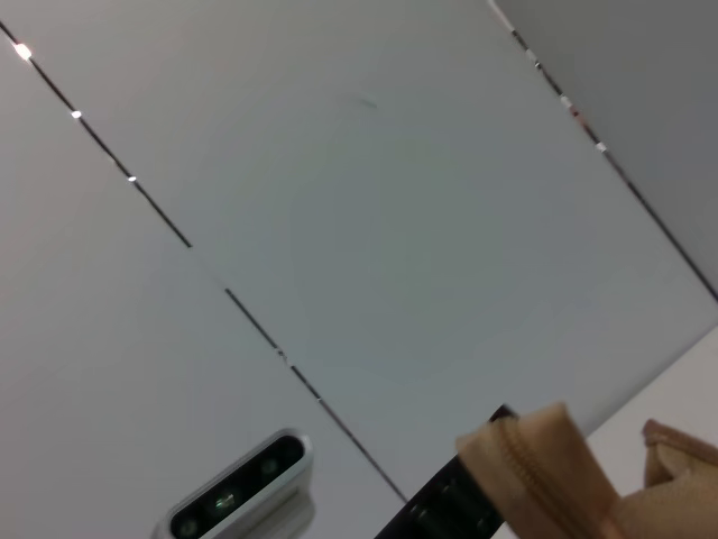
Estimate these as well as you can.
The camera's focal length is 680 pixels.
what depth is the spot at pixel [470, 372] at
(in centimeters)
about 74.1 cm
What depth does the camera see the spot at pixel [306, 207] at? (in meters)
about 0.709 m
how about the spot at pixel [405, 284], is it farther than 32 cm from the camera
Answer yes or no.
yes
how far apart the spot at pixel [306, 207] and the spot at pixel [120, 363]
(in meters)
about 0.248 m
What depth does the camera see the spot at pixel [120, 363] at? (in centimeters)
about 69.8 cm
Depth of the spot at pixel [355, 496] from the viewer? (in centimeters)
about 73.8 cm
